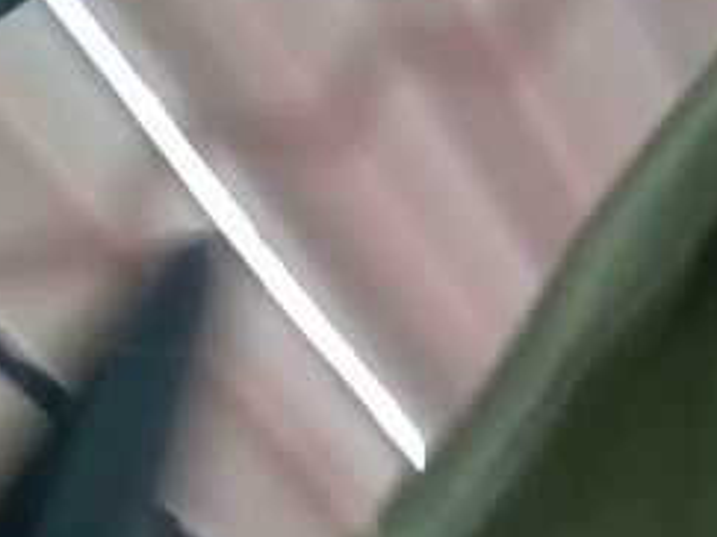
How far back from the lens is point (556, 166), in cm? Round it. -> The camera is 84 cm from point (556, 166).
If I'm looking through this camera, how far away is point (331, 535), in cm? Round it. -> 103 cm from the camera.
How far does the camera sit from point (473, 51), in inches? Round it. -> It's 31 in away.
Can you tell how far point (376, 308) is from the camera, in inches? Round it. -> About 34 in from the camera.
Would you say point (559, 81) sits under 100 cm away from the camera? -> Yep
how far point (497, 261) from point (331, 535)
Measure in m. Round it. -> I'd say 0.37 m.
